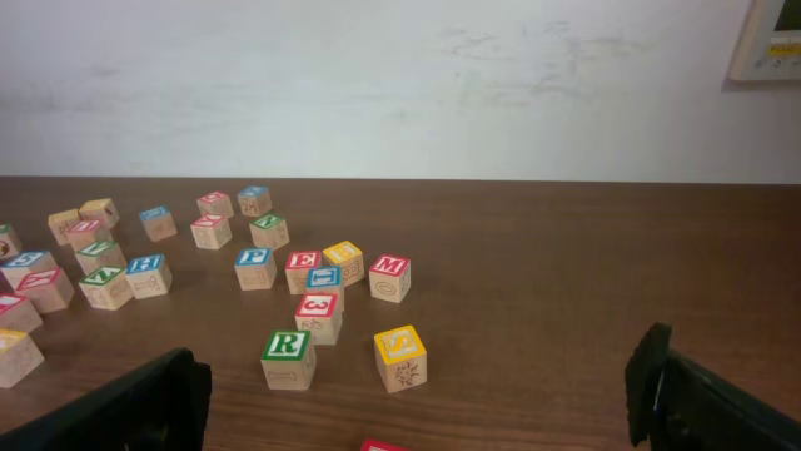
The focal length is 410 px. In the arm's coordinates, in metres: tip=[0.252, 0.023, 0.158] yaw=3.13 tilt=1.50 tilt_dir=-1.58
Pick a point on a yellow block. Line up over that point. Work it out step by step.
Yellow block: pixel (398, 343)
Where the gripper would land: below the image
Error right in the image ≈ -0.008 m
Error up in the image ≈ 0.149 m
Image right, in the arm's axes = (cos(yaw), sin(yaw)) = (cos(3.13), sin(3.13)) = (-1.000, 0.012)
Image up, in the arm's axes = (-sin(yaw), cos(yaw)) = (-0.012, -1.000)
Move = error right × image right + error up × image up = -0.008 × (-1.000, 0.012) + 0.149 × (-0.012, -1.000) = (0.006, -0.149) m
Target = tip + move = (0.252, 0.023) + (0.006, -0.149) = (0.258, -0.126) m
Distance to move = √(0.006² + (-0.149)²) = 0.149 m
Already lined up (within 0.02 m)? 0.149 ≥ 0.02, so no
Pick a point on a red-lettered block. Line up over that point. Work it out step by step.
Red-lettered block: pixel (45, 286)
Where the gripper would land: below the image
Error right in the image ≈ -0.343 m
Error up in the image ≈ 0.238 m
Image right, in the arm's axes = (cos(yaw), sin(yaw)) = (cos(3.13), sin(3.13)) = (-1.000, 0.012)
Image up, in the arm's axes = (-sin(yaw), cos(yaw)) = (-0.012, -1.000)
Move = error right × image right + error up × image up = -0.343 × (-1.000, 0.012) + 0.238 × (-0.012, -1.000) = (0.340, -0.242) m
Target = tip + move = (0.252, 0.023) + (0.340, -0.242) = (0.592, -0.219) m
Distance to move = √(0.340² + (-0.242)²) = 0.417 m
Already lined up (within 0.02 m)? 0.417 ≥ 0.02, so no
